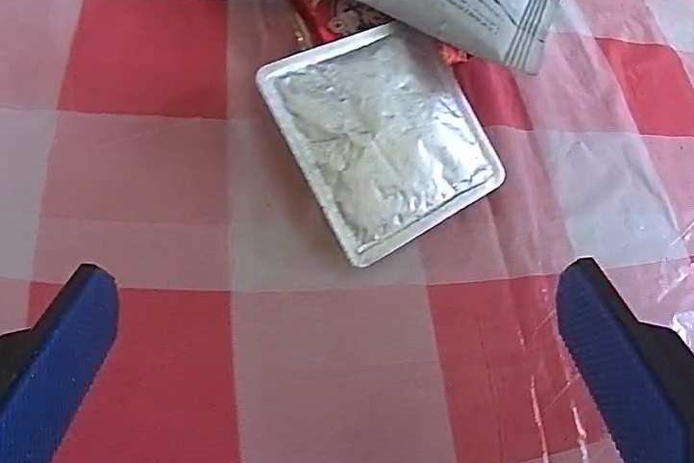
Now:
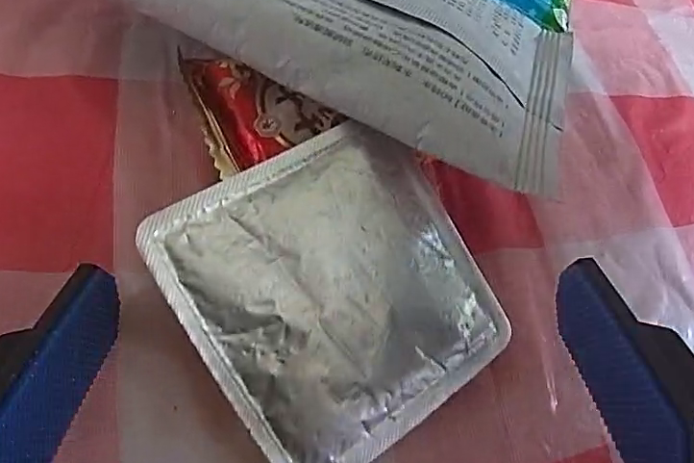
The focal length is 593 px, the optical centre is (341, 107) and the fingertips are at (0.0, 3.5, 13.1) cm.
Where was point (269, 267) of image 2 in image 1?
[340, 104]
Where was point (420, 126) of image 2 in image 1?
[440, 23]
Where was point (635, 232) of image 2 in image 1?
[607, 132]
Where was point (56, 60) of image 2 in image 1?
out of view
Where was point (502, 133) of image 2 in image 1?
[497, 32]
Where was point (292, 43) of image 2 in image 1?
out of view
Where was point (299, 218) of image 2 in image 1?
[360, 76]
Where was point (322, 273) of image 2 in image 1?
[374, 112]
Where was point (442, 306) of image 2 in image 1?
[455, 148]
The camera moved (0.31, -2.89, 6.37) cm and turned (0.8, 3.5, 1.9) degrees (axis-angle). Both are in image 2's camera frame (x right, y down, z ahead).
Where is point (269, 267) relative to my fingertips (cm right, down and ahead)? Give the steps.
In image 1: (340, 104)
Lens distortion: small
With the camera's turn undone = (340, 104) rotated by (-0.8, -3.5, -1.9) degrees = (304, 113)
Disparity in y = 113 − 267 = -154 px
Pixels from centre = 113 − 107 = 6 px
Depth = (focal length × move down − pixels from centre × move ahead) ÷ disparity = (593 × (-2.89) − 6 × 6.37) ÷ (-154) = (-1713.77 − 38.22) ÷ (-154) = -1751.99 ÷ (-154) = 11.4 cm
Right of the camera = (x − centre x) × depth ÷ focal length = (269 − 341) × 11.4 ÷ 593 = -1.4 cm
Down from the camera = (y − centre y) × depth ÷ focal length = (267 − 107) × 11.4 ÷ 593 = 3.1 cm
Offset = (right, down, depth) − fingertips = (-1.4, 3.1, 11.4) − (0.0, 3.5, 13.1) = (-1.4, -0.4, -1.7) cm
Is that point where the fingertips would close? yes
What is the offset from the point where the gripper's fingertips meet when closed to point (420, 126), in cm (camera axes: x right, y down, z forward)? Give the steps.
In image 1: (440, 23)
Lens distortion: small
With the camera's turn undone = (440, 23) rotated by (-0.8, -3.5, -1.9) degrees = (400, 29)
Disparity in y = 29 − 126 = -97 px
Pixels from centre = 29 − 107 = -78 px
Depth = (focal length × move down − pixels from centre × move ahead) ÷ disparity = (593 × (-2.89) − (-78) × 6.37) ÷ (-97) = (-1713.77 − (-496.86)) ÷ (-97) = -1216.91 ÷ (-97) = 12.5 cm
Right of the camera = (x − centre x) × depth ÷ focal length = (420 − 341) × 12.5 ÷ 593 = 1.7 cm
Down from the camera = (y − centre y) × depth ÷ focal length = (126 − 107) × 12.5 ÷ 593 = 0.4 cm
Offset = (right, down, depth) − fingertips = (1.7, 0.4, 12.5) − (0.0, 3.5, 13.1) = (1.7, -3.1, -0.6) cm
Is that point where the fingertips would close? no
